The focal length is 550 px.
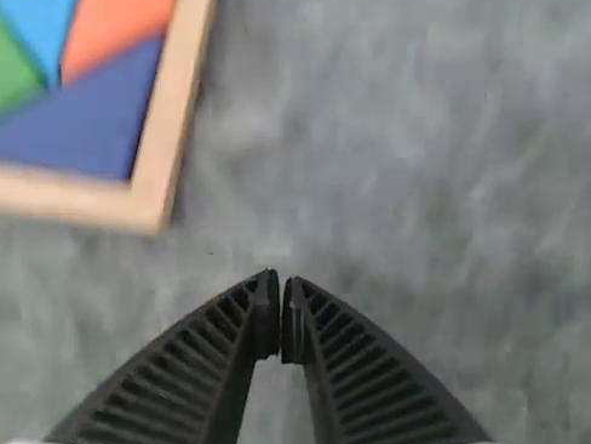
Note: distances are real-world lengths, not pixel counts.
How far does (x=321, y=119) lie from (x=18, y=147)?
81mm

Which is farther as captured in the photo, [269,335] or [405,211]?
[405,211]

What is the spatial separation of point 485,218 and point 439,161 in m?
0.020

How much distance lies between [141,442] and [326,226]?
8.2 centimetres

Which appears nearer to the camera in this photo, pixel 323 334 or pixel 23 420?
pixel 323 334

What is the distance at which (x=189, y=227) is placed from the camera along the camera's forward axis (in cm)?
14.8

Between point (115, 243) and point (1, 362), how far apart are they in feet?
0.128

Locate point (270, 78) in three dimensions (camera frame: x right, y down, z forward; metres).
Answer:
(-0.007, -0.042, 0.158)

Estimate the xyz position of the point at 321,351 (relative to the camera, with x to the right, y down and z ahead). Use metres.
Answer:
(0.005, 0.024, 0.103)

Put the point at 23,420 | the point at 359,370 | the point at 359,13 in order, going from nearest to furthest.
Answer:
the point at 359,370, the point at 23,420, the point at 359,13

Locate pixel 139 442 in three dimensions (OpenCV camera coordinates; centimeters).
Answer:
(-2.2, 3.1, 8.0)

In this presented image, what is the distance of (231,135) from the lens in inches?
6.07

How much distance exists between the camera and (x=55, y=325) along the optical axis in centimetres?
14.2

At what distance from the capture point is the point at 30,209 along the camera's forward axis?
144 millimetres

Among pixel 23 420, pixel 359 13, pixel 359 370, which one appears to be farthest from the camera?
pixel 359 13

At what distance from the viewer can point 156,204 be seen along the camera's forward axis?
145 millimetres

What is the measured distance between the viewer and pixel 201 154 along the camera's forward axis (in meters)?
0.152

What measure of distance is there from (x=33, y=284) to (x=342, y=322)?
8.3 cm

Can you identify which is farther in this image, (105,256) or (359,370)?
(105,256)

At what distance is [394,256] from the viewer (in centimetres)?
15.0

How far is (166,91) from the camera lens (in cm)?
15.1

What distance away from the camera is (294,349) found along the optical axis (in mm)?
119

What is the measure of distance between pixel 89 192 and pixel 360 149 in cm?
7.4
